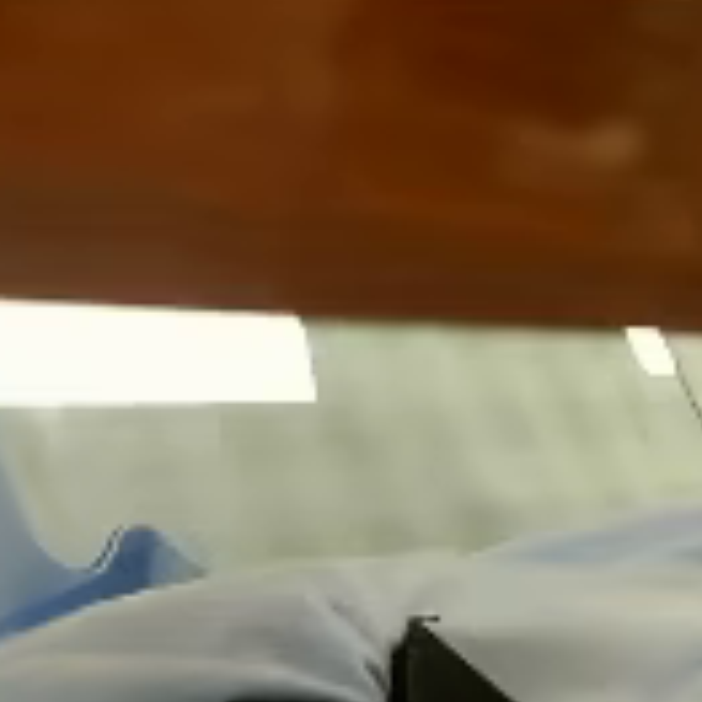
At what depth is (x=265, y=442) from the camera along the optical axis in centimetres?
74.2

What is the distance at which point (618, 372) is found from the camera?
1.00 m

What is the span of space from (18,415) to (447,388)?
0.31 m

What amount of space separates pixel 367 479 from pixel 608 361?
0.30m

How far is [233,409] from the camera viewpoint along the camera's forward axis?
2.429 feet

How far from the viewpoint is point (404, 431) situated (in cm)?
81.7

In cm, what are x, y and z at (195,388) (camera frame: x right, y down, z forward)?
(-8.8, 2.1, 73.2)

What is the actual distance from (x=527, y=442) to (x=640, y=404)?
152 millimetres

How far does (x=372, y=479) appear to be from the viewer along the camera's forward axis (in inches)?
30.58

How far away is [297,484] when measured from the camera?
0.74m

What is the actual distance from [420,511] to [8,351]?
0.874 feet

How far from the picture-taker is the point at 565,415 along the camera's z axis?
3.046 ft

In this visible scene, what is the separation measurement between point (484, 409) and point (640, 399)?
0.18 m

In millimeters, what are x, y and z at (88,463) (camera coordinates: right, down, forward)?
(-135, 58, 664)

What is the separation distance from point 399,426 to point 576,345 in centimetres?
22.7

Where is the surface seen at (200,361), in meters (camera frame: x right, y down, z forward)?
(-0.086, 0.006, 0.745)

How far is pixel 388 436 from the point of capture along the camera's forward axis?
2.641 feet

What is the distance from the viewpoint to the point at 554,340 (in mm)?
971
